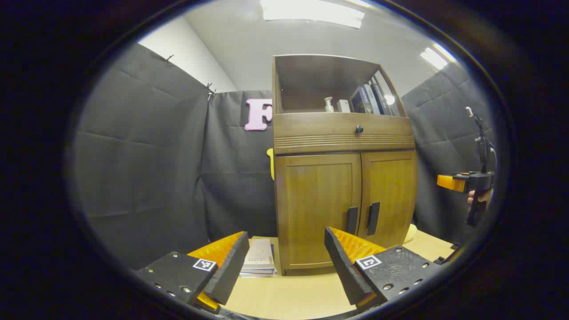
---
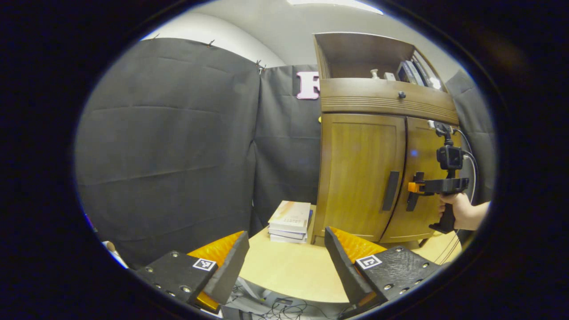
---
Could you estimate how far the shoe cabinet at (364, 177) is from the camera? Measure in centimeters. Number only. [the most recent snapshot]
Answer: 46.3
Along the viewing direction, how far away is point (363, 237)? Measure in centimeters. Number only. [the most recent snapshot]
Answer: 48.1
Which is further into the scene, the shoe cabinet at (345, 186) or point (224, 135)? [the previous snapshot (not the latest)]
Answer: point (224, 135)
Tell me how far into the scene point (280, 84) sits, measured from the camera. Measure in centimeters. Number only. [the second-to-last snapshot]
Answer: 88.1
